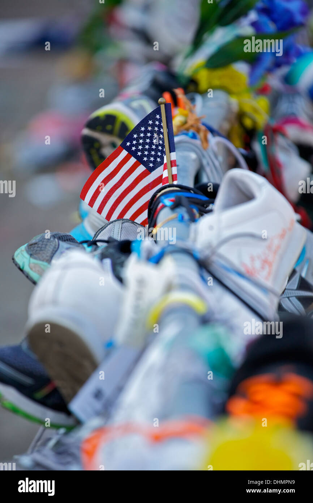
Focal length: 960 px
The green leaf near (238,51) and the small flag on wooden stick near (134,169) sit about 57.6 cm from each other.
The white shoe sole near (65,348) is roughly 8.1 cm across.
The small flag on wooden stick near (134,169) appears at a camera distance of 120.3 cm.
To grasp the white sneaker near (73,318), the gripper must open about 8.5 cm.
